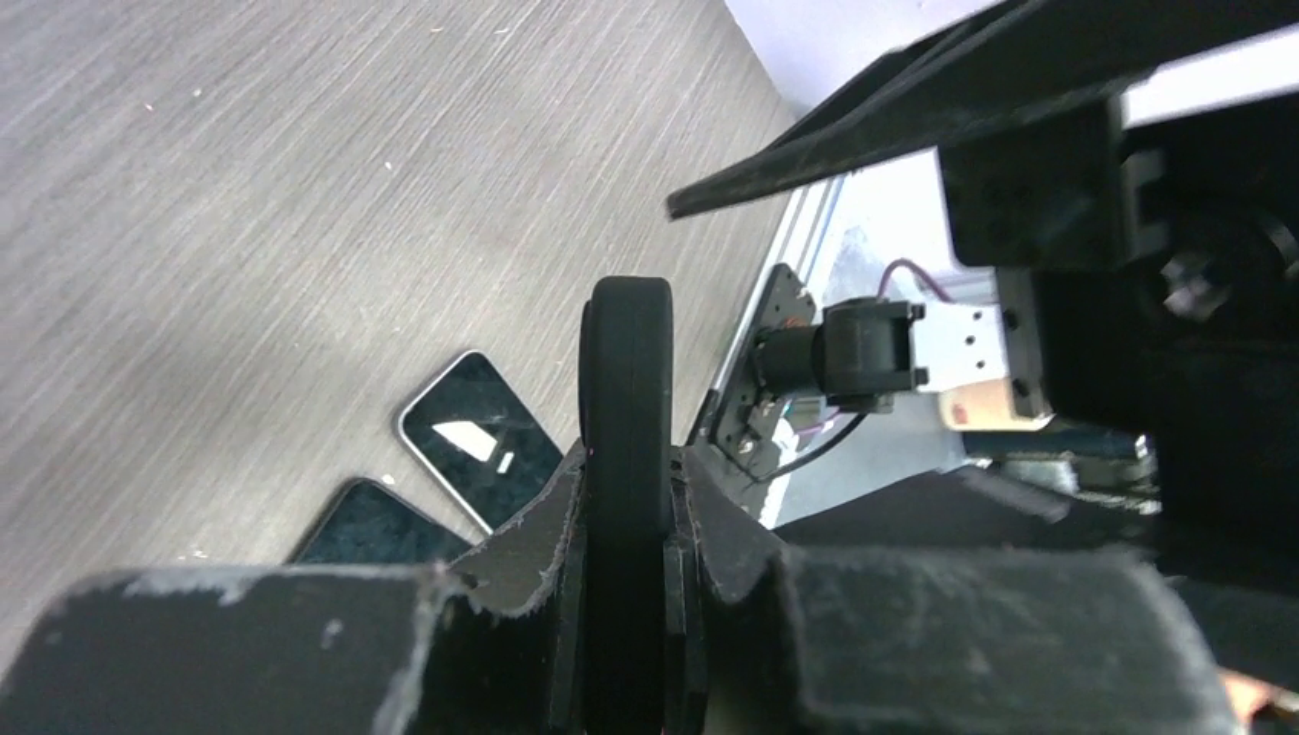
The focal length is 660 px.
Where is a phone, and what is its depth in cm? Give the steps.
Location: (471, 432)
Opposite edges: (438, 479), (522, 404)
Size in pixels = √((522 − 438)² + (479 − 404)²) = 113 px
Physical size ≈ 6.7 cm
Distance = focal length × physical size ÷ size in pixels = 660 × 6.7 ÷ 113 = 39.1 cm
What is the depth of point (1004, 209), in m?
0.16
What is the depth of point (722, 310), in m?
0.57
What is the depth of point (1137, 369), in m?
0.15
